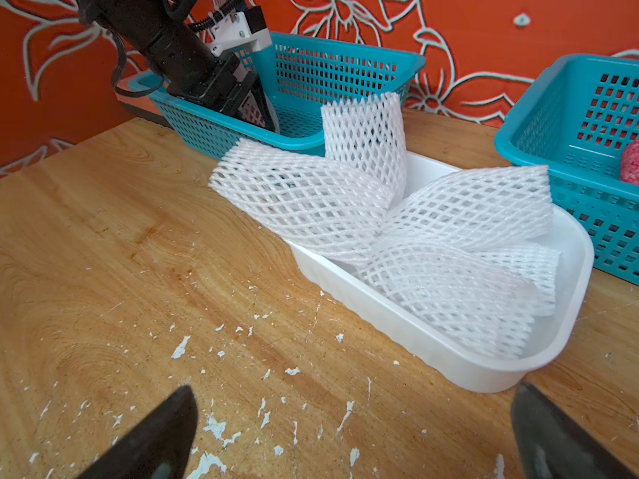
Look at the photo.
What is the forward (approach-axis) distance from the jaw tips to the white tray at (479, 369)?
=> About 7.3 cm.
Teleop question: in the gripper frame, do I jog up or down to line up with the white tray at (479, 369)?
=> Down.
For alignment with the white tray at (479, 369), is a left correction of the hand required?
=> No.
